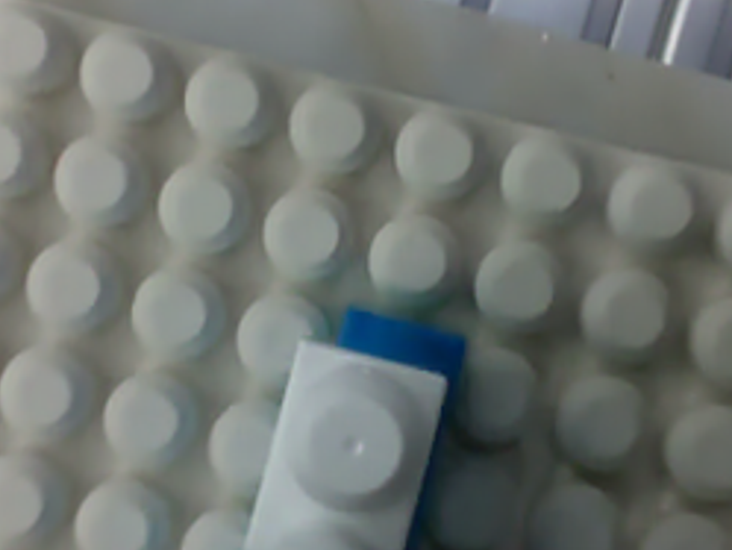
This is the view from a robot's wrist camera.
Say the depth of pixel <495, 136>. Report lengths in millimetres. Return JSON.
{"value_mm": 385}
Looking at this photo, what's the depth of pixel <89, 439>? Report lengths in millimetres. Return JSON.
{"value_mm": 388}
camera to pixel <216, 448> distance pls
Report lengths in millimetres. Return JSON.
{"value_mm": 385}
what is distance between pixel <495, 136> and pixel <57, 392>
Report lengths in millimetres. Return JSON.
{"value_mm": 147}
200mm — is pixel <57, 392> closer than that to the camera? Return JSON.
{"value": false}
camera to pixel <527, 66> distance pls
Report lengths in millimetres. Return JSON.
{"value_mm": 420}
